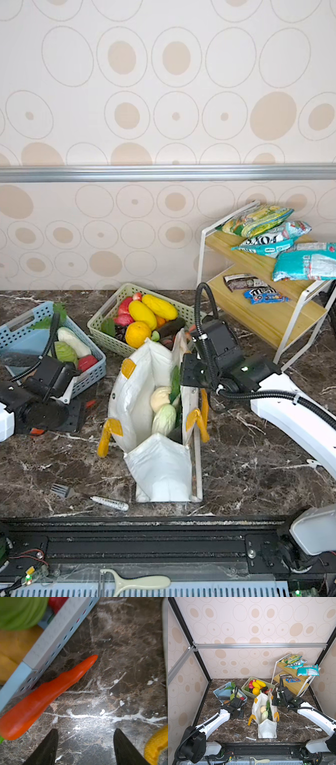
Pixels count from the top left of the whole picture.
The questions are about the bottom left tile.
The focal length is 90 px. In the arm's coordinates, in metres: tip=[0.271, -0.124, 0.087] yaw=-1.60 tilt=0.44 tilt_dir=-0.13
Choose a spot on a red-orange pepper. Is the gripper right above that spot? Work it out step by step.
Red-orange pepper: at (45, 697)
Spot straight below the gripper: (82, 710)
Offset right in the image ~ -0.049 m
Offset up in the image ~ 0.031 m
Image right, in the arm's axes = (cos(yaw), sin(yaw)) = (cos(-1.60), sin(-1.60)) = (-0.029, -1.000)
Image up, in the arm's axes = (-sin(yaw), cos(yaw)) = (1.000, -0.029)
Move = offset right * image right + offset up * image up = -0.049 * (-0.029, -1.000) + 0.031 * (1.000, -0.029) = (0.032, 0.048) m
Target = tip + move = (0.271, -0.124) + (0.032, 0.048) = (0.303, -0.076) m
Length of the move = sqrt(0.032**2 + 0.048**2) = 0.058 m
Lined up (within 0.02 m)? 0.058 >= 0.02, so no
